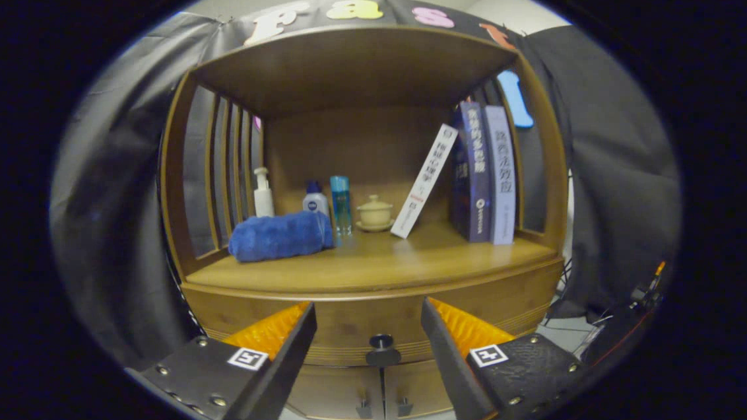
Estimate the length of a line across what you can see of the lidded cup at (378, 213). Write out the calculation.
Physical size ~ 7.3 cm
Opposite edges: (357, 212), (391, 214)
Apparent size = sqrt((391 - 357)**2 + (214 - 212)**2) = 34 px
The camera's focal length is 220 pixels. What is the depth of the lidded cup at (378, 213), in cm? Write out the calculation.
Depth = focal length * physical size / apparent size = 220 * 7.3 / 34 = 47.2 cm
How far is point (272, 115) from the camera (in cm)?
48.1
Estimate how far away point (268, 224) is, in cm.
31.6
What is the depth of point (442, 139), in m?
0.363
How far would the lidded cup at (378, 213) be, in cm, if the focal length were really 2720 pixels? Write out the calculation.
Depth = focal length * physical size / apparent size = 2720 * 7.3 / 34 = 584.0 cm
